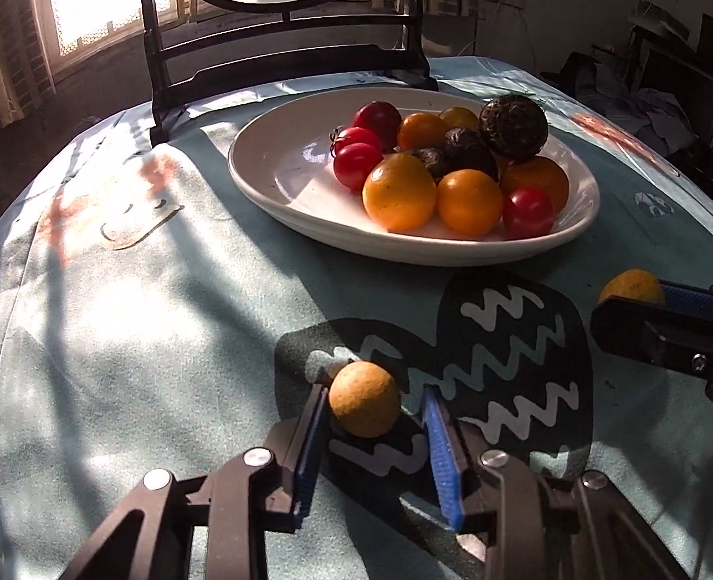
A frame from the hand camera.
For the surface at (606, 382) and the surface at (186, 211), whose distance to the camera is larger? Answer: The surface at (186, 211)
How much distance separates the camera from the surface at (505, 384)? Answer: 130mm
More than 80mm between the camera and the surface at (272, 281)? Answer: Yep
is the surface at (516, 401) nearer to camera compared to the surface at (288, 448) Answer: Nope
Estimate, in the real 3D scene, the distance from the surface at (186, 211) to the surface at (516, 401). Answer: 230mm
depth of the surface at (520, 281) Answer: 164mm
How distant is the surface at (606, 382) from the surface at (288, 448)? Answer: 142mm
